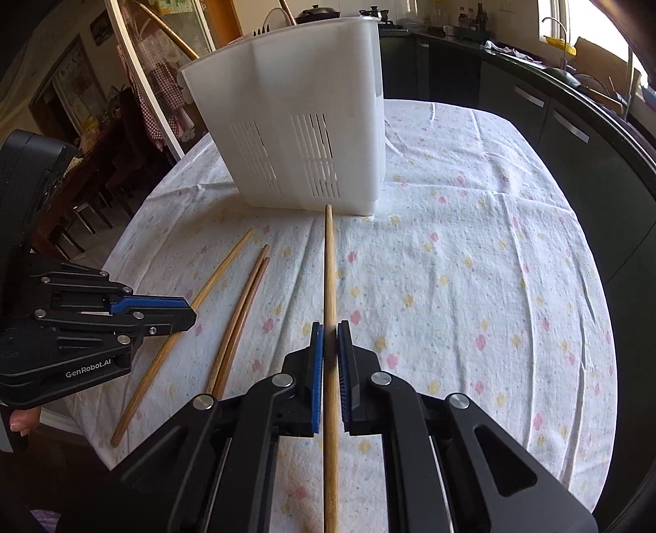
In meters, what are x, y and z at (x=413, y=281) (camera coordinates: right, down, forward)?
(0.062, 0.007, 0.172)

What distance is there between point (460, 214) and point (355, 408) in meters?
0.19

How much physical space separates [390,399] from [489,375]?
10.4 cm

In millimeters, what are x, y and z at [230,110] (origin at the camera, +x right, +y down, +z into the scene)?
(-70, -117, 149)

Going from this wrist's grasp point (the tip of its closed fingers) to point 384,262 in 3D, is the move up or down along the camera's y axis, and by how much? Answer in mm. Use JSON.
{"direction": "up", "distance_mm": 43}

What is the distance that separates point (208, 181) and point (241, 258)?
0.542ft

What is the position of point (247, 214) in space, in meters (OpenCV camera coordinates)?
(-0.079, -0.057, 0.240)

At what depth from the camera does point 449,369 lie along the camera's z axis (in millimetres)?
134

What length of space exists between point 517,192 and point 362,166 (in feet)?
0.59

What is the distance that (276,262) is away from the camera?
203 mm

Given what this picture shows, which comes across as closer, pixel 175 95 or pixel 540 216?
pixel 540 216

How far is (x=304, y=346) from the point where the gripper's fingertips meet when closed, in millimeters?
37

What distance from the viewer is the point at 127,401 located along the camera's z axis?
148mm

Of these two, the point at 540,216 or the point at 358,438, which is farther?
the point at 540,216

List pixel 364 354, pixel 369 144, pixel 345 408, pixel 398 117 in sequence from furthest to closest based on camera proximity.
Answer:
pixel 398 117 → pixel 369 144 → pixel 364 354 → pixel 345 408

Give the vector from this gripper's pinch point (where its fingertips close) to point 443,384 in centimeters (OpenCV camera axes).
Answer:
(7.0, 3.2, 0.1)

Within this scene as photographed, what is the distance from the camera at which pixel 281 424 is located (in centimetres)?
6.4

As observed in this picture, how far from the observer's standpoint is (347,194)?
19.5 cm

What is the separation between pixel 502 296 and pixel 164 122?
4.043 feet

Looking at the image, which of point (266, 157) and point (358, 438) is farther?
point (266, 157)

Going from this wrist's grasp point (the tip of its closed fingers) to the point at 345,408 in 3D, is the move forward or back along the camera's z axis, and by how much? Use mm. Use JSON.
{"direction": "back", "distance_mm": 58}

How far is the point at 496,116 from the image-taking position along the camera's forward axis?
0.31 meters

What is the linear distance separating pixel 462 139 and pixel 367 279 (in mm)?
254

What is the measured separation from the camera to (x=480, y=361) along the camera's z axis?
131mm

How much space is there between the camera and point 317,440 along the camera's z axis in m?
0.12

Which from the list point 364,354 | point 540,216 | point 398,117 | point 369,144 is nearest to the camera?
point 364,354

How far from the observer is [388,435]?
0.06 m
